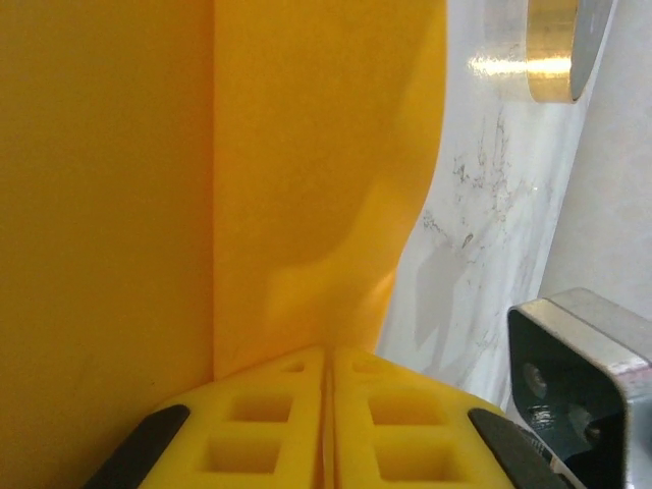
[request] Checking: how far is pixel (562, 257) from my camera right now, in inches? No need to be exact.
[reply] Approximately 22 in
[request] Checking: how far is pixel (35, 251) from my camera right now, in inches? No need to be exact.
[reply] Approximately 2 in
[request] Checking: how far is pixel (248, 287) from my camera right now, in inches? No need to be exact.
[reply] Approximately 3 in
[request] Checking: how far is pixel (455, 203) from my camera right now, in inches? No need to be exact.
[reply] Approximately 6 in
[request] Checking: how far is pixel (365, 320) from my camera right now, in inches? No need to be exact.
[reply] Approximately 4 in
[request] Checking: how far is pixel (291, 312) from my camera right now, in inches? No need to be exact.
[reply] Approximately 3 in
